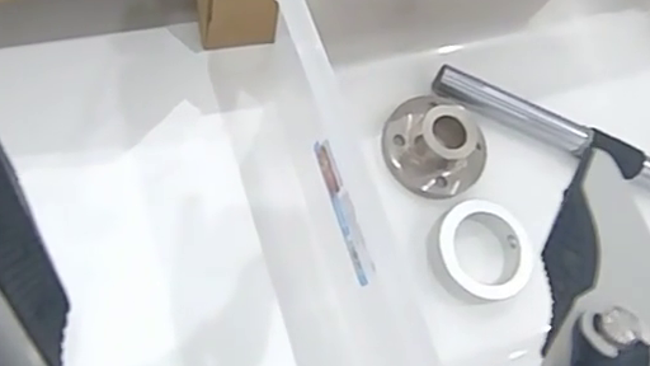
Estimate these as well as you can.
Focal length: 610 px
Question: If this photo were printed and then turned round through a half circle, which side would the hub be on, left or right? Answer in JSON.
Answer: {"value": "left"}

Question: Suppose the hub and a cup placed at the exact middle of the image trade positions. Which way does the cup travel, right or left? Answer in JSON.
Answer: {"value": "right"}

